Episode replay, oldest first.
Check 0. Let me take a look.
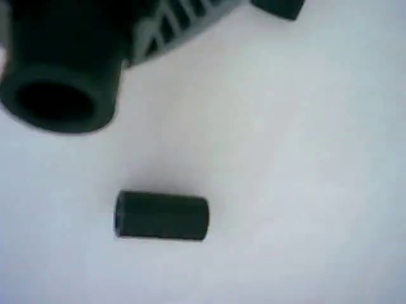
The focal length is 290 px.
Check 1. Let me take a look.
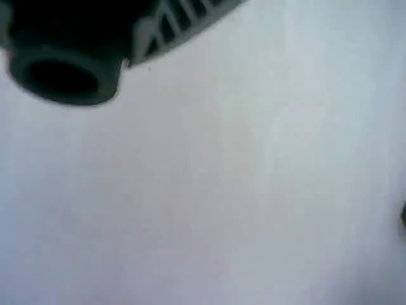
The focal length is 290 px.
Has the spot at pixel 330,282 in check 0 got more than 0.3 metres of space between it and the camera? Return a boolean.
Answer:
false
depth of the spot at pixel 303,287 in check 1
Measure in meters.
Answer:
0.208 metres
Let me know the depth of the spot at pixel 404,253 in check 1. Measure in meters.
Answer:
0.193 metres
